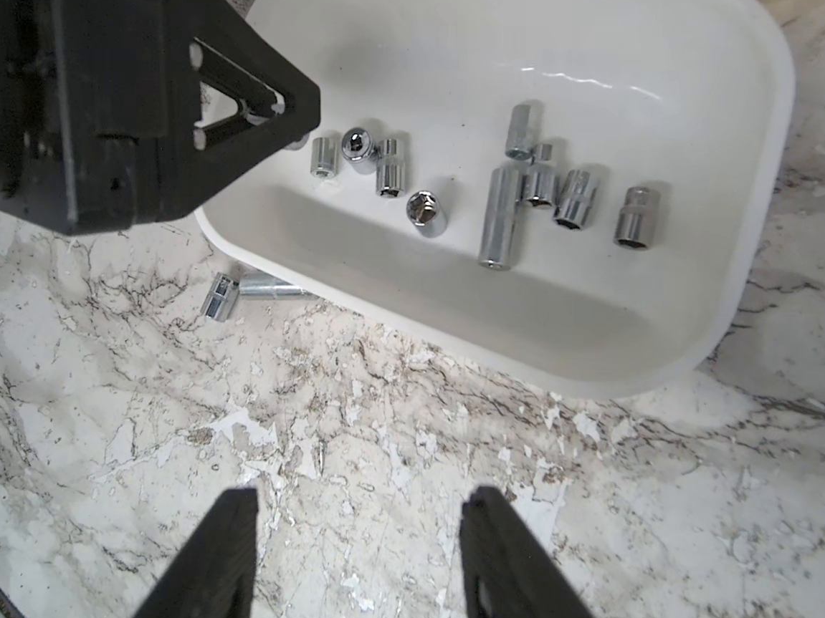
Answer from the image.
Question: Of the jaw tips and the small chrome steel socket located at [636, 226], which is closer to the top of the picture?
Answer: The small chrome steel socket located at [636, 226] is closer to the top edge than the jaw tips.

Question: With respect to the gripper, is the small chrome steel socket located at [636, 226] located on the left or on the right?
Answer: Pretty sure it's right.

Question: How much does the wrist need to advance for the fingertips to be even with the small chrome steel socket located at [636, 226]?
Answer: 0.140 metres or so.

